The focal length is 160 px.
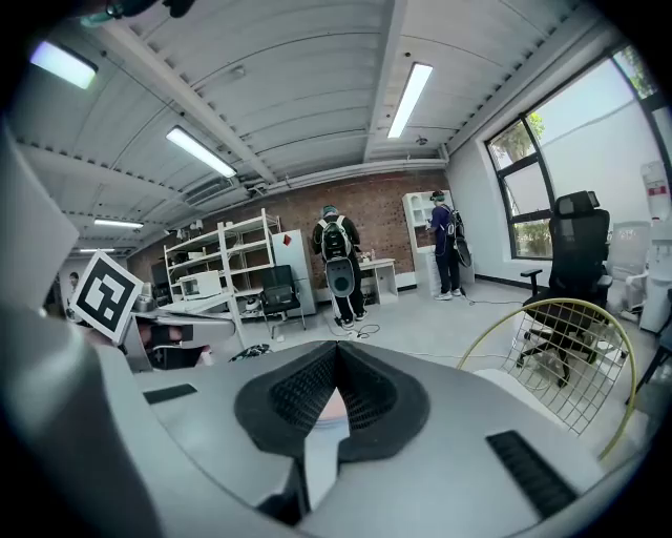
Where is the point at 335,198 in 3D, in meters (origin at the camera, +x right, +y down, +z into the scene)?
(-0.063, -1.340, 3.078)

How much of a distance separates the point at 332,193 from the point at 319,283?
1829mm

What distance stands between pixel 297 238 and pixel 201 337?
2513 millimetres

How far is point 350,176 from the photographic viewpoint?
2936 millimetres

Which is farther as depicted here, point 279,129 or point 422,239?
point 422,239

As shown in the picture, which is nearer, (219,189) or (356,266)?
(356,266)

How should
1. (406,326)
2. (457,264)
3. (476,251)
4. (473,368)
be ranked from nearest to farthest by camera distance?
(473,368), (406,326), (457,264), (476,251)

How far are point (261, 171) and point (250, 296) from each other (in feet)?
7.930

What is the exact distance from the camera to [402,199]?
2958 millimetres

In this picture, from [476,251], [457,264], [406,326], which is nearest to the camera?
[406,326]

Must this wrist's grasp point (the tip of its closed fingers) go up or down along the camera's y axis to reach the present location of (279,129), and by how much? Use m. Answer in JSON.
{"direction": "up", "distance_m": 1.930}

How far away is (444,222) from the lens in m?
2.095

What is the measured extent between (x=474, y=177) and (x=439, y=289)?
2174 millimetres

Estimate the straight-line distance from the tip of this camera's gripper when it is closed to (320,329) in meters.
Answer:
2.115

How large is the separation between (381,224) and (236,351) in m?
3.176

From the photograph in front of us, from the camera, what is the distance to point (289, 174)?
9.927 ft

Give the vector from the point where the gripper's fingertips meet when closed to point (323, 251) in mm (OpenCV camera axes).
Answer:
(-168, -206, 1778)

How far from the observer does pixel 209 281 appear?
137.0 centimetres

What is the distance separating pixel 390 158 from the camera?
2947 millimetres

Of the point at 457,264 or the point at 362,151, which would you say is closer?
the point at 457,264

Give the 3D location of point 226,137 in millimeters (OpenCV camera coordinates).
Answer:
(-1407, -1597, 1431)

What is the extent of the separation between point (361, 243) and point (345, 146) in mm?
1818

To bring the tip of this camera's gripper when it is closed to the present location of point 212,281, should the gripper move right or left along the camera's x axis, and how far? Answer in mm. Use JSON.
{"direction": "left", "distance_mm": 1300}

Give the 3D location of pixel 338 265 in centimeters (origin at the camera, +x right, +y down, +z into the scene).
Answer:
(0.0, 0.9, 180.3)

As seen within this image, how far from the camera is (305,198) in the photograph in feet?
10.188

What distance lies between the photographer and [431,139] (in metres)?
2.304

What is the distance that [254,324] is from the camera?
2.548 metres
